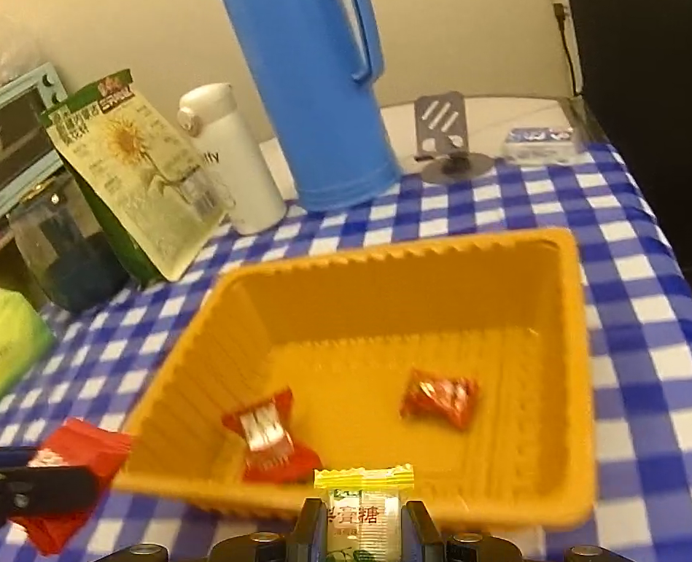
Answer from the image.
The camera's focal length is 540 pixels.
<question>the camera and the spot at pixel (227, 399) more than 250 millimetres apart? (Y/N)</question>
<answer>Y</answer>
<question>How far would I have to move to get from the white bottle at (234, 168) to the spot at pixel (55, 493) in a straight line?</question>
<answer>481 millimetres</answer>
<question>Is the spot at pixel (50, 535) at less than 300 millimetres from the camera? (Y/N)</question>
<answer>Y</answer>
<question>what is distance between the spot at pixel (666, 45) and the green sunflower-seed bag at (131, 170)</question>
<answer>864 millimetres</answer>
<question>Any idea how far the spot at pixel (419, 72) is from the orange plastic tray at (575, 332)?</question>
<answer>1086 millimetres</answer>
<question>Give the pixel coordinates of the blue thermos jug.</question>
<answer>(313, 69)</answer>
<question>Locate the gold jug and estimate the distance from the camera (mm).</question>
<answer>can't see any gold jug</answer>
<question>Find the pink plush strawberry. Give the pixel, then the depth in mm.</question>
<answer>no pink plush strawberry in this image</answer>
